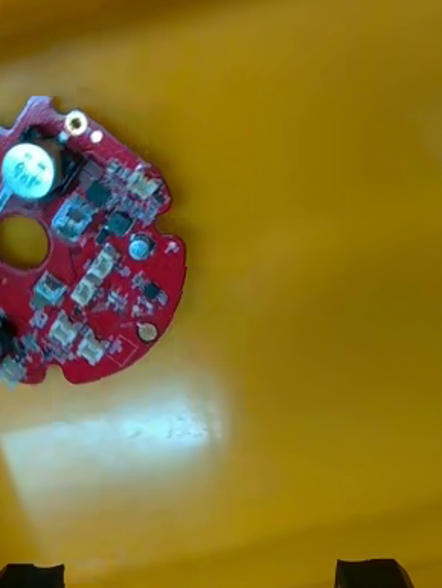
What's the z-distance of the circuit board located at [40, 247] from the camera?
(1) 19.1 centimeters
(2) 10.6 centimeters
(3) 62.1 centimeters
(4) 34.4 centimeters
1
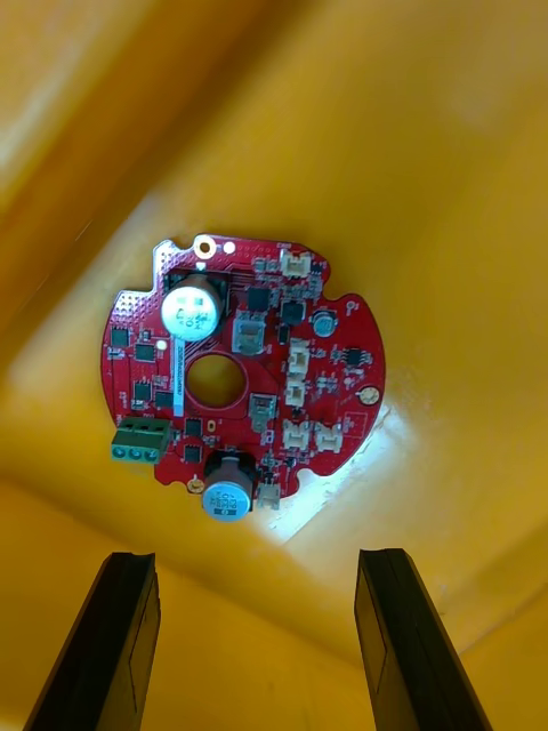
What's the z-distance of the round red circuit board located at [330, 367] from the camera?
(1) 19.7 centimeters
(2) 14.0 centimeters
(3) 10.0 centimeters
2
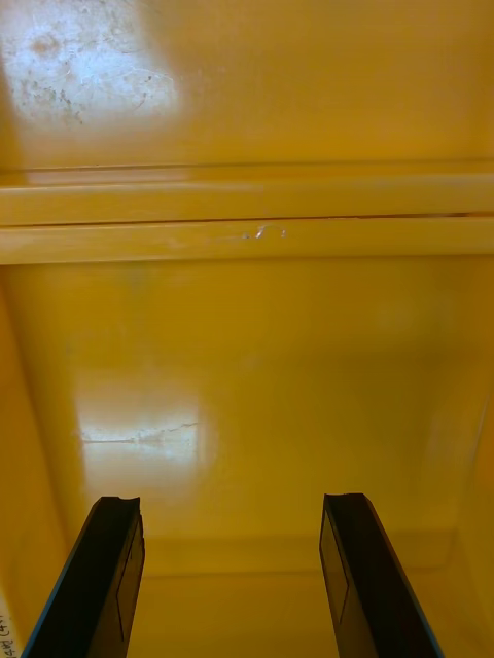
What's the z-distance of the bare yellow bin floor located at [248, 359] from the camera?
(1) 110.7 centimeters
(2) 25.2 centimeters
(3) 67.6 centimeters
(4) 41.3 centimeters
2
